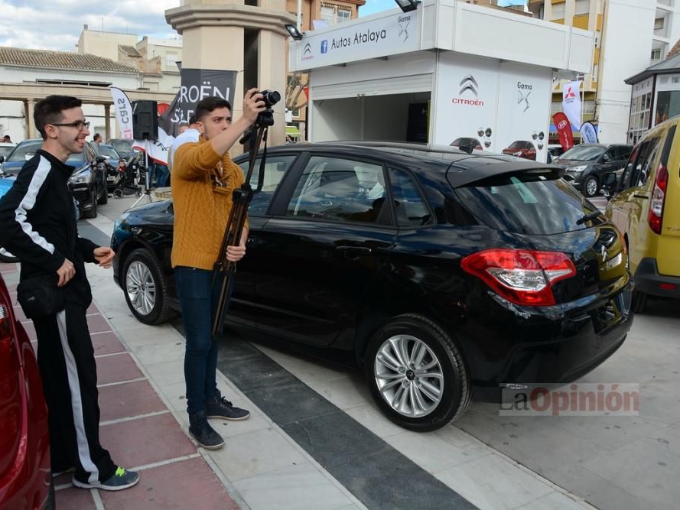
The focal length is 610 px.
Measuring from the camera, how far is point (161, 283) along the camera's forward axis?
4993 millimetres

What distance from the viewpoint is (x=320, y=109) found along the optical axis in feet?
48.0

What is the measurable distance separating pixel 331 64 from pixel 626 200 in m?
8.52

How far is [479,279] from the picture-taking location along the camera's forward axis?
3.14 metres

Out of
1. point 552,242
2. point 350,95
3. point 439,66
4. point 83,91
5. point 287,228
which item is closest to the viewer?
point 552,242

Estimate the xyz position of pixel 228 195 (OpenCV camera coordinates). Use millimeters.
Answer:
(-575, -307, 3134)

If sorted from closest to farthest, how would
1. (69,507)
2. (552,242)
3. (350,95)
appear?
(69,507) → (552,242) → (350,95)

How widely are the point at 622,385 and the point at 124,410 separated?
3305mm

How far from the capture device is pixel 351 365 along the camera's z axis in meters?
3.86

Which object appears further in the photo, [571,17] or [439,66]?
[571,17]

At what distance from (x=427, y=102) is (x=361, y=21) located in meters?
2.89

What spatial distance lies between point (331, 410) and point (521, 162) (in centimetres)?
195

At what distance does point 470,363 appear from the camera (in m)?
3.23

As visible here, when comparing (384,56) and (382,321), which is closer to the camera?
(382,321)

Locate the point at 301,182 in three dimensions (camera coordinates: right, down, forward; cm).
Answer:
(-26, -50, 419)

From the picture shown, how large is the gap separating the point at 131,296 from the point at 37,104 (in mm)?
3058

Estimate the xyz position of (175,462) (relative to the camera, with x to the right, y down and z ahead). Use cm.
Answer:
(-83, 106, 309)

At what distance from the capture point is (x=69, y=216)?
8.73 ft

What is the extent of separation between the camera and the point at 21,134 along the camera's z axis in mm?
48584

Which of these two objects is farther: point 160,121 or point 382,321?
point 160,121

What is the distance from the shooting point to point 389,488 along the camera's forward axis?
9.70 feet

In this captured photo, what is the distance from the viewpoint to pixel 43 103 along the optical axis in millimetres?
2611

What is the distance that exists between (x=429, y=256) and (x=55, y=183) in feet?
6.15
